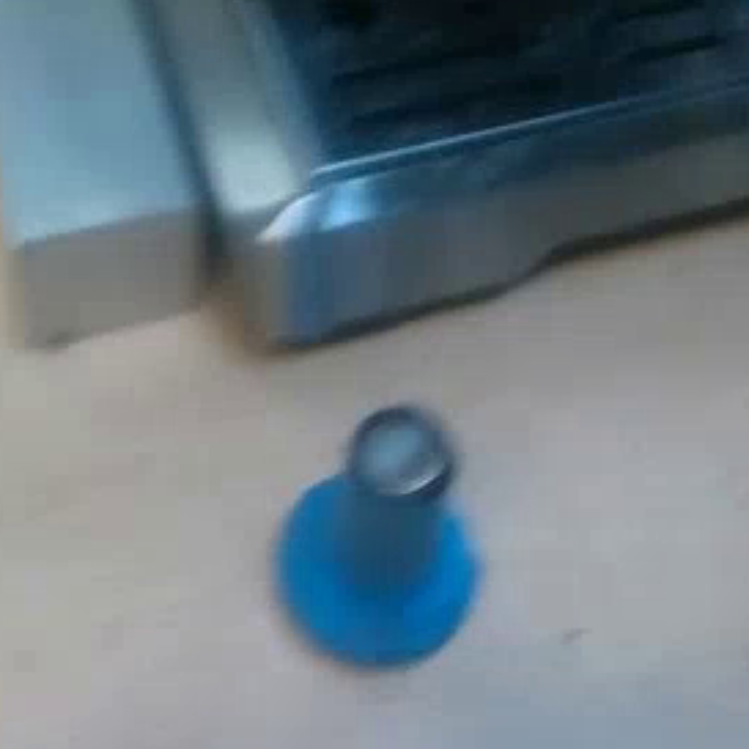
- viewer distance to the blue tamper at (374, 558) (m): 0.39
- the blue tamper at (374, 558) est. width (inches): 2
